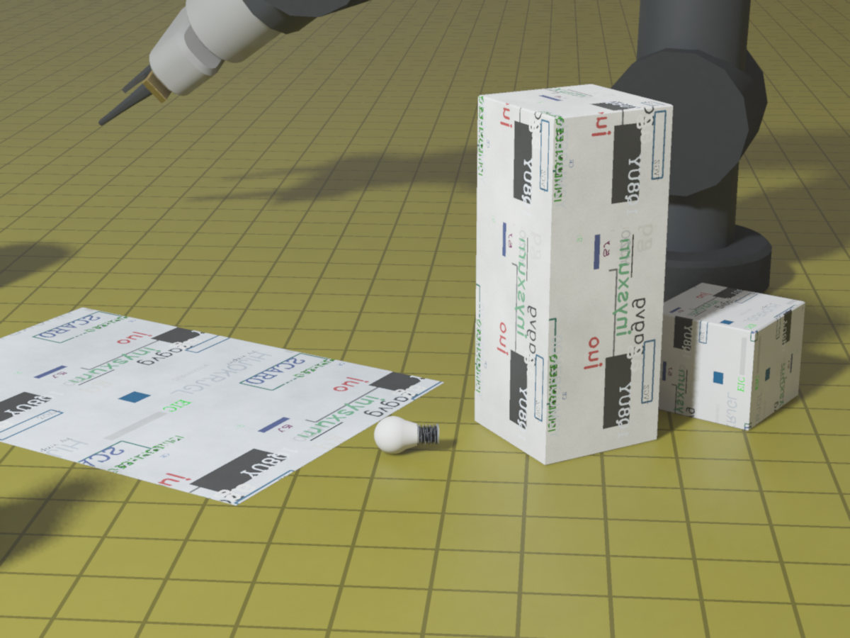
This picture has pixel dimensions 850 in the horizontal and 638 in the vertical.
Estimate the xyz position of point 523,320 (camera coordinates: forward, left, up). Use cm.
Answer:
(85.3, -5.3, -0.1)

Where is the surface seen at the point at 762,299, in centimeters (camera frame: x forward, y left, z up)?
(94.3, -20.1, 1.2)

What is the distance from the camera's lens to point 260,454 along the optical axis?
0.87 m

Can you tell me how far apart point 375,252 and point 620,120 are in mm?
470

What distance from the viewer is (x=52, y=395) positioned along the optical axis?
958 mm

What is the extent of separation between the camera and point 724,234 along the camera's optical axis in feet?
3.74

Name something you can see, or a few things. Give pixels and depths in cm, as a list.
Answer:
- bulb [403,434]: 86.3 cm
- box [729,354]: 89.8 cm

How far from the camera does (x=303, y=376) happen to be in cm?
99.0

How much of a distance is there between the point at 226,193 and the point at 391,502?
0.70 meters

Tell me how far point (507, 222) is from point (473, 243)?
1.433ft

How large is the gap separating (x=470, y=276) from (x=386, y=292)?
0.08 m

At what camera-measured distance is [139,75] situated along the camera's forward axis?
4.243ft

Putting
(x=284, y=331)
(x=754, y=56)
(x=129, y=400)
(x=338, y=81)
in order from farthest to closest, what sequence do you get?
1. (x=754, y=56)
2. (x=338, y=81)
3. (x=284, y=331)
4. (x=129, y=400)

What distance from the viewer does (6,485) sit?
2.731 feet

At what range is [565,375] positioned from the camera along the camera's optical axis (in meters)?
0.85

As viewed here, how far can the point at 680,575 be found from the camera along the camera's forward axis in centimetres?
73.5

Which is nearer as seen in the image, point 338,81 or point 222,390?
point 222,390

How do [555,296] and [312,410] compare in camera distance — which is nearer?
[555,296]
